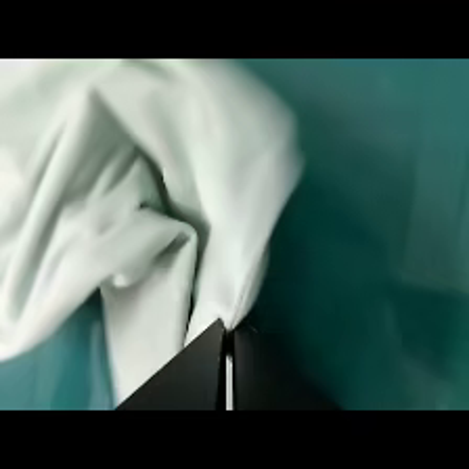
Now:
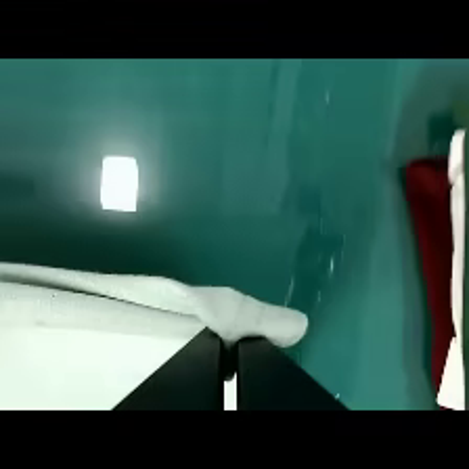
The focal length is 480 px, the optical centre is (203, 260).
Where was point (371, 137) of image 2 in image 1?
out of view
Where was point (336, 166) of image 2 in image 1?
out of view
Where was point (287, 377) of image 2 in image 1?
on the gripper
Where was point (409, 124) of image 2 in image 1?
out of view
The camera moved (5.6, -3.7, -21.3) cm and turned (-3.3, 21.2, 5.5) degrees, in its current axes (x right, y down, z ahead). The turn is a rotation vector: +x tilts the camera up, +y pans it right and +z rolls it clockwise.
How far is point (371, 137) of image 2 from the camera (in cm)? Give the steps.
Match in image 1: out of view, so can't triangulate
Depth ≈ 38.7 cm
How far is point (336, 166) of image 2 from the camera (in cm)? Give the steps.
Match in image 1: out of view, so can't triangulate
Depth ≈ 38.8 cm
